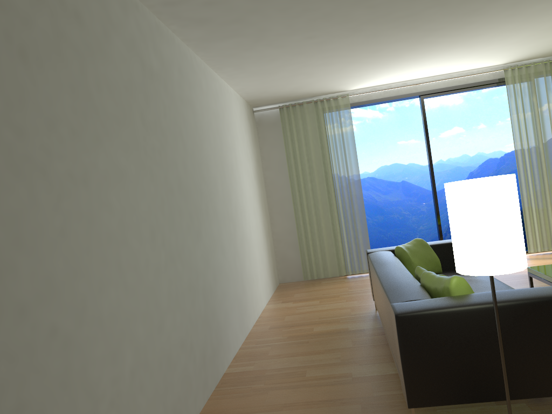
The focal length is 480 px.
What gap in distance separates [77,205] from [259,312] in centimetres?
364

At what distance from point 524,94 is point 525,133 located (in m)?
0.54

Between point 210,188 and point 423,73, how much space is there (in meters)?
3.77

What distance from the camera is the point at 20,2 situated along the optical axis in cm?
177

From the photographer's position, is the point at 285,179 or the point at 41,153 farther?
the point at 285,179

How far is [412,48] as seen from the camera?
16.6ft

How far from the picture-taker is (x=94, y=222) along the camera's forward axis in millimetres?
2080

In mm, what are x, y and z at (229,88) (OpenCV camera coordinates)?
(-534, -1355, 5474)

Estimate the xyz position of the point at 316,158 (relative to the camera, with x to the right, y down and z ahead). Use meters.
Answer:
(0.59, -0.70, 6.90)

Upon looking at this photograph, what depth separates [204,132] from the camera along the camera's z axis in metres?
4.10

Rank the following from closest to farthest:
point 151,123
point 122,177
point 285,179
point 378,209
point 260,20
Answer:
point 122,177, point 151,123, point 260,20, point 285,179, point 378,209

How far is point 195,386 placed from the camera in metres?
3.04

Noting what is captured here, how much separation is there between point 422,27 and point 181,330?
3.39 m

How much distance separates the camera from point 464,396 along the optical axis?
236 centimetres

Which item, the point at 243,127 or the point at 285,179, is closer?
the point at 243,127

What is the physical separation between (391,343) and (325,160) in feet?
13.5

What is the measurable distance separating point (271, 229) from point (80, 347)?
5.36 m

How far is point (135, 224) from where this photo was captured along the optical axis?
249 cm

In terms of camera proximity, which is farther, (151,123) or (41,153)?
(151,123)

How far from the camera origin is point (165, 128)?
10.4ft

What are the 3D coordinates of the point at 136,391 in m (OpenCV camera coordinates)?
(-0.65, 0.87, 2.25)

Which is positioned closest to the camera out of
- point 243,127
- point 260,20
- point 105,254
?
point 105,254

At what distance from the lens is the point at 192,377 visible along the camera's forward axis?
2995mm
